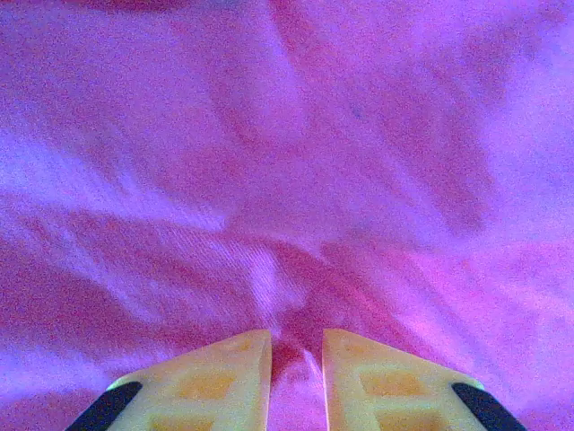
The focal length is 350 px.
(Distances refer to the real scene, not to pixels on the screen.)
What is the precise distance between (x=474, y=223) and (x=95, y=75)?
0.106 m

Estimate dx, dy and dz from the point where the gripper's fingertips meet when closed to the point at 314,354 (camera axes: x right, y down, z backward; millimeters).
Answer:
(5, 6, -11)

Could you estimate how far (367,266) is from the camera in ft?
0.343

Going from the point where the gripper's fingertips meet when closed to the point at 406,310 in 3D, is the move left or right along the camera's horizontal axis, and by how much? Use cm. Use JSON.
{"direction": "right", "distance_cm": 3.6}

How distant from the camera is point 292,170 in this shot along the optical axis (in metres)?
0.088

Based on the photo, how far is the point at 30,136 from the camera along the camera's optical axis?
2.60 inches

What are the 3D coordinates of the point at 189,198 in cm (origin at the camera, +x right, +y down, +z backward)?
(-2.3, -0.4, -8.1)

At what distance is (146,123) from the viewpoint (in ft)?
0.239

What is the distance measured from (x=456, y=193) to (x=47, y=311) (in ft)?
0.356

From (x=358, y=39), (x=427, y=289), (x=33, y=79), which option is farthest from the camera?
(x=427, y=289)

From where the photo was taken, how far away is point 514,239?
0.115m

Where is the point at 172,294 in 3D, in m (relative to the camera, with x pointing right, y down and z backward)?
(-0.029, 0.019, -0.085)

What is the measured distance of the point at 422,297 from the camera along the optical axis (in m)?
0.115

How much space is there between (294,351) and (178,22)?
87 mm

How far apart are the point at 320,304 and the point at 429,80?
0.225 ft

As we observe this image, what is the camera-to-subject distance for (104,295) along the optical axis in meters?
0.080

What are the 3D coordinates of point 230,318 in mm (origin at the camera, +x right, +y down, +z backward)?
(-16, 27, -93)

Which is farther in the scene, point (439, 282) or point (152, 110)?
point (439, 282)

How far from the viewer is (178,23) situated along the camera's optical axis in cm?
7.0

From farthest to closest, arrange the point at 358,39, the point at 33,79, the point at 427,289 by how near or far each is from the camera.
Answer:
1. the point at 427,289
2. the point at 358,39
3. the point at 33,79

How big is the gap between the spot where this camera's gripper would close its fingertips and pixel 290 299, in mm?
13

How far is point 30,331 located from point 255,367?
1.99 inches

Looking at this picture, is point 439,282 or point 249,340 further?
point 439,282

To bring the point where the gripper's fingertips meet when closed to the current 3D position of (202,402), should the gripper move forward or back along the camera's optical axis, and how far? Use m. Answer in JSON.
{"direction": "back", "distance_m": 0.035}

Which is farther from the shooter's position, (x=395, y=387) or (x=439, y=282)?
(x=439, y=282)

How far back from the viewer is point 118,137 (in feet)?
0.235
